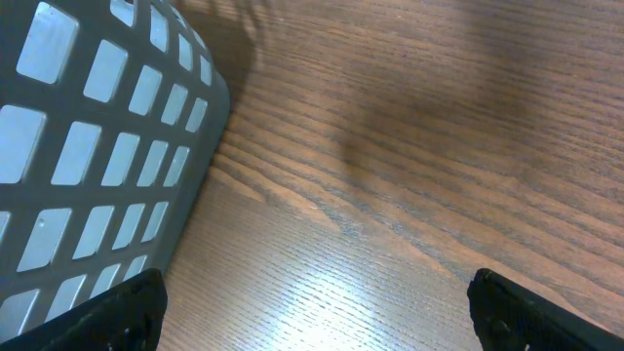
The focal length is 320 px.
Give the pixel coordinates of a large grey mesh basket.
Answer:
(88, 146)

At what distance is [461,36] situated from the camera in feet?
0.674

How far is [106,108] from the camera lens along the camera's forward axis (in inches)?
4.84

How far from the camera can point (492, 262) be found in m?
0.191

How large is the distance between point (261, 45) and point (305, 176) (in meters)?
0.106

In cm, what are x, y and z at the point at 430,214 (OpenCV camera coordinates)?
(7.4, 2.4, 20.1)

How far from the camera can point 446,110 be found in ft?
0.670

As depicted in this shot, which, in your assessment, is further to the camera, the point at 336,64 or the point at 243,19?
the point at 243,19

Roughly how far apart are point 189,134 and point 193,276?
11.3cm

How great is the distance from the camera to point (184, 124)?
0.580 ft

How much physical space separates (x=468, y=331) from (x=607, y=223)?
101 mm

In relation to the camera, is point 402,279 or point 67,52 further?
point 402,279

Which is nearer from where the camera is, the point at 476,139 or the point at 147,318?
the point at 147,318

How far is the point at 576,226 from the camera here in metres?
0.182

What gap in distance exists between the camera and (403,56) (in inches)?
8.40

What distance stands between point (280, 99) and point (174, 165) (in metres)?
0.089

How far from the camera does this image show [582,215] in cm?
18.2

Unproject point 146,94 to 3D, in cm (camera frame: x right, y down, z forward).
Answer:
(-7.5, -3.7, 14.0)
